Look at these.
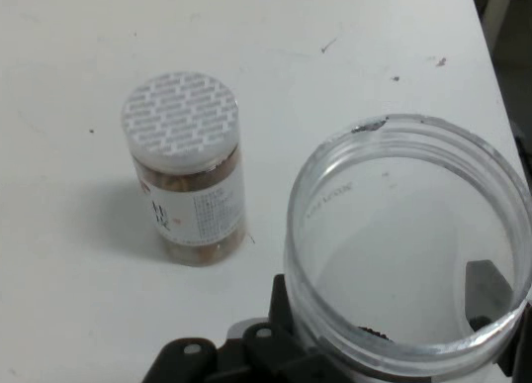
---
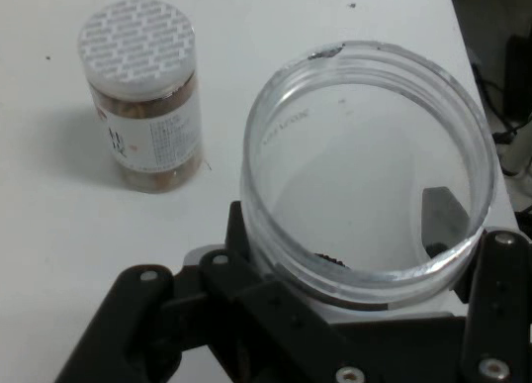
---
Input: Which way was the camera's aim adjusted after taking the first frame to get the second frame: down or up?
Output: Down
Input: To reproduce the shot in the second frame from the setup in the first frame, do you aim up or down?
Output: Down
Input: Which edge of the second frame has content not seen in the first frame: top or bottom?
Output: Bottom
